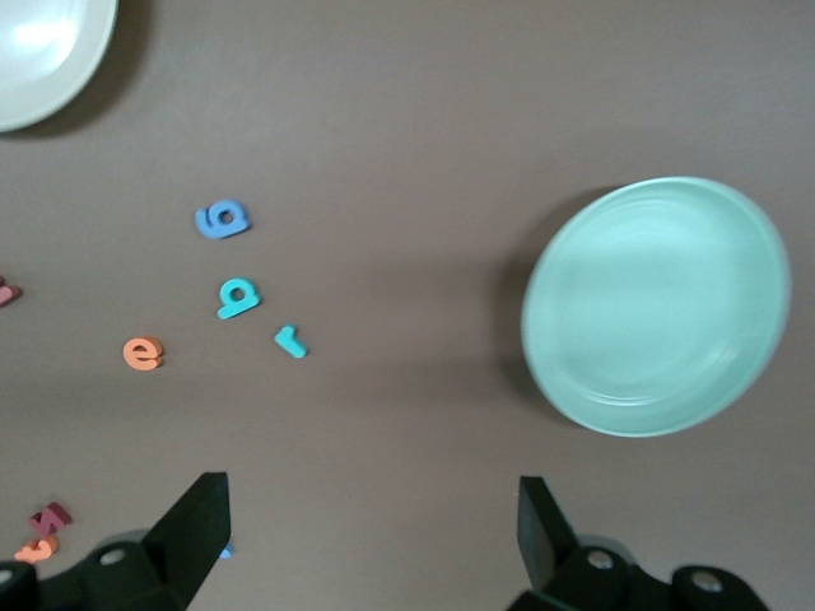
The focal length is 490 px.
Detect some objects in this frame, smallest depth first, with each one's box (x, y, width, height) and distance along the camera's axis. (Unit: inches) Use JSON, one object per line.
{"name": "white plate", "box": [0, 0, 117, 131], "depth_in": 12.5}
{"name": "blue letter", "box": [195, 200, 55, 39], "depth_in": 13.9}
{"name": "blue letter", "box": [218, 277, 43, 43], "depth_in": 14.3}
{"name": "orange letter", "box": [124, 336, 39, 34], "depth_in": 14.5}
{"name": "blue letter", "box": [275, 325, 33, 34], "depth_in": 14.6}
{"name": "mint green plate", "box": [521, 177, 270, 260], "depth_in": 14.9}
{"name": "orange letter", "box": [14, 535, 45, 29], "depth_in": 16.1}

